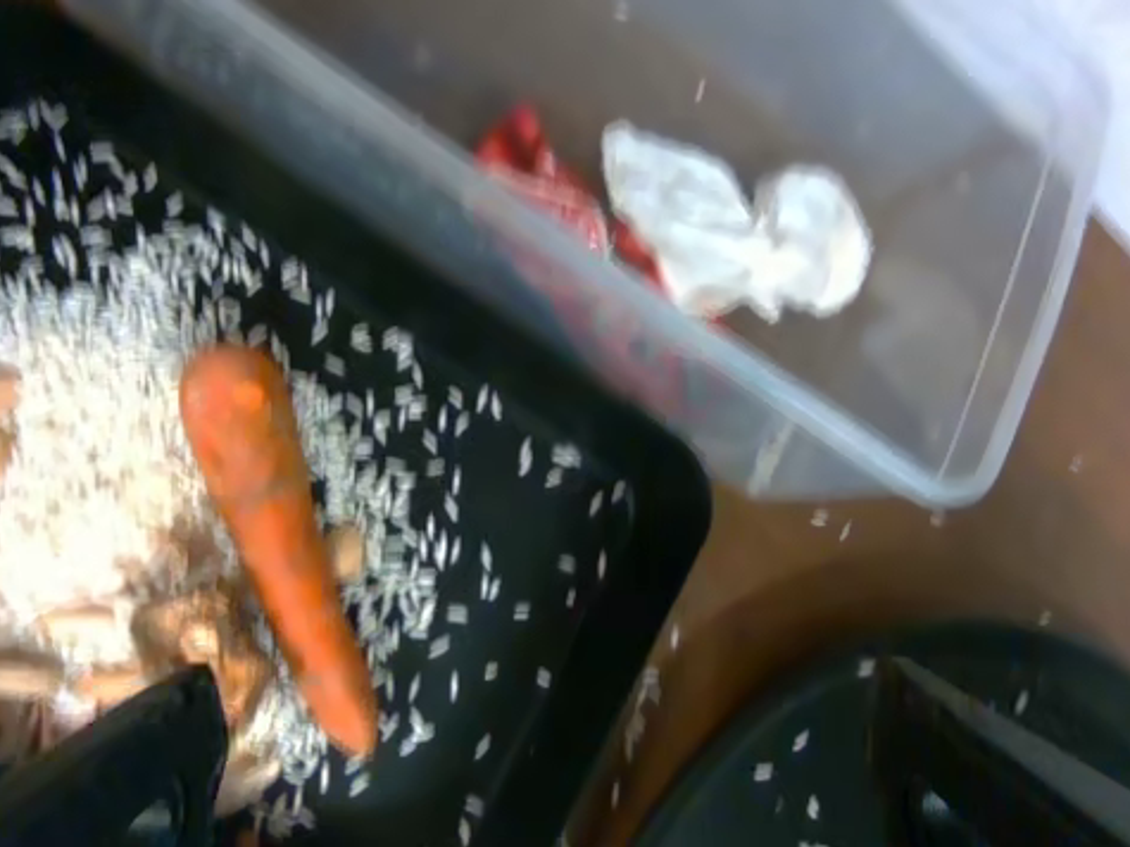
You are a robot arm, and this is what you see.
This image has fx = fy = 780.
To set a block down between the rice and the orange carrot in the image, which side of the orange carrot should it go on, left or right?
left
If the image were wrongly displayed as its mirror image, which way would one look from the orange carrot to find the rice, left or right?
right
